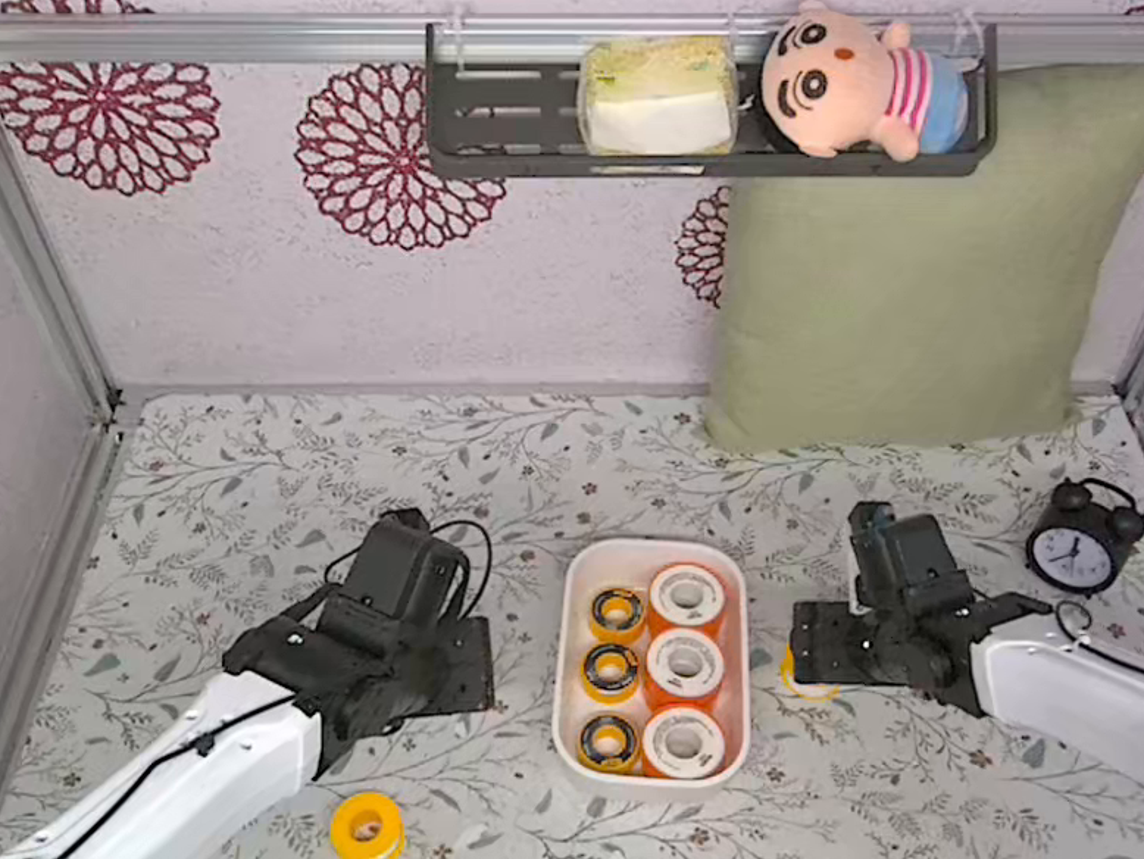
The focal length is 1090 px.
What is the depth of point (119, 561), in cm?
109.3
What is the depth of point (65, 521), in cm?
118.5
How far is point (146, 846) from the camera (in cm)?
48.1
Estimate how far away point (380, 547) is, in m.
0.658
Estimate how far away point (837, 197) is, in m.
0.953
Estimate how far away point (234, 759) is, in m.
0.532
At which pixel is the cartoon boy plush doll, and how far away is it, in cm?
(835, 84), 85.7 cm
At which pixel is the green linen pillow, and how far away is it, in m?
(852, 308), 1.035 m
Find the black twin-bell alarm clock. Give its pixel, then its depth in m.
(1088, 527), 1.025 m
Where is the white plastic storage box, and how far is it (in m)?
(588, 568), 1.021 m
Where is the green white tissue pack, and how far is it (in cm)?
(644, 97), 91.9 cm
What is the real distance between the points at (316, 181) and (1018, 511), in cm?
78.7
